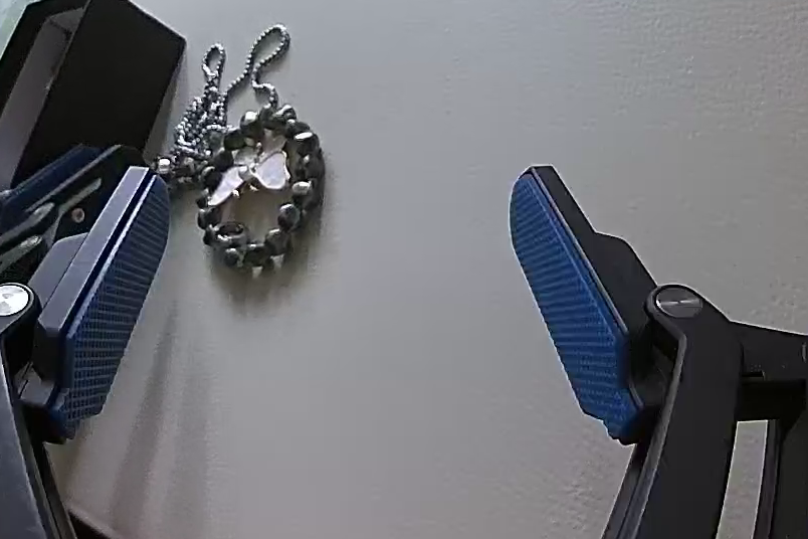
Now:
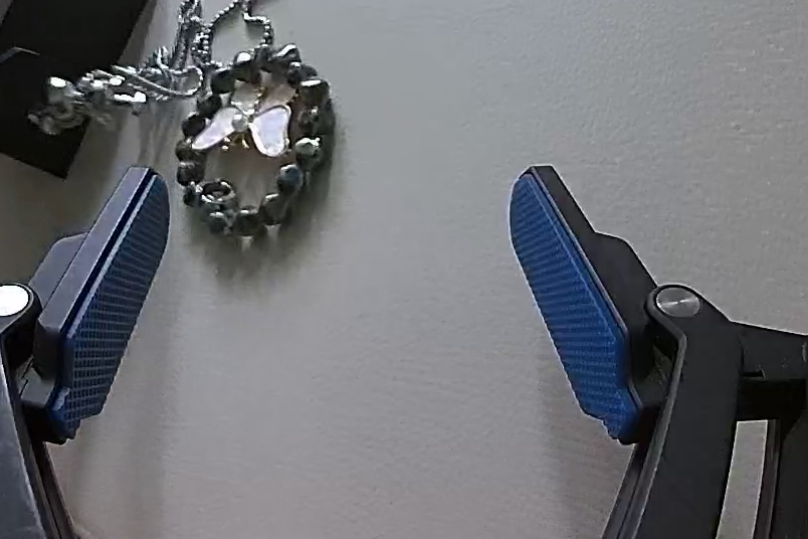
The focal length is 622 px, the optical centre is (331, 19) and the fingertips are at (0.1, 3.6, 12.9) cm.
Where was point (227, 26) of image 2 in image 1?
[238, 94]
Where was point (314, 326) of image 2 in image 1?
[313, 336]
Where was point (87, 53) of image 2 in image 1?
[118, 127]
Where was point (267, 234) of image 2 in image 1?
[273, 264]
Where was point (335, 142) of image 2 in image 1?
[326, 184]
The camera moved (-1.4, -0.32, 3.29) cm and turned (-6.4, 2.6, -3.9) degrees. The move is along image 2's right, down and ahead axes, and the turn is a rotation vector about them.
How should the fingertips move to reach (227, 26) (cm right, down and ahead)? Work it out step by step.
In image 1: (238, 94)
Lens distortion: small
Without the rotation = (238, 94) rotated by (6.4, -2.6, 3.9) degrees = (207, 17)
Shift in x = 207 - 227 = -20 px
Pixels from centre = 207 - 331 = -124 px
Depth = (focal length * move right - pixels from centre * move ahead) / shift = (622 * (-1.4) - (-124) * 3.29) / (-20) = (-870.8 - (-407.96)) / (-20) = -462.84 / (-20) = 23.1 cm
Right of the camera = (x - centre x) * depth / focal length = (227 - 331) * 23.1 / 622 = -3.9 cm
Down from the camera = (y - centre y) * depth / focal length = (26 - 19) * 23.1 / 622 = 0.3 cm
From the fingertips = (right, down, depth) - fingertips = (-3.9, 0.3, 23.1) - (0.1, 3.6, 12.9) = (-4.0, -3.3, 10.2) cm
Between the fingers? no
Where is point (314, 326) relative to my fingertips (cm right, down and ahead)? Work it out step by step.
In image 1: (313, 336)
Lens distortion: too large to triangulate
Depth ≈ 14.8 cm
Right of the camera ≈ -0.5 cm
Down from the camera ≈ 8.0 cm
From the fingertips = (right, down, depth) - fingertips = (-0.5, 8.0, 14.8) - (0.1, 3.6, 12.9) = (-0.6, 4.4, 1.9) cm
Between the fingers? no
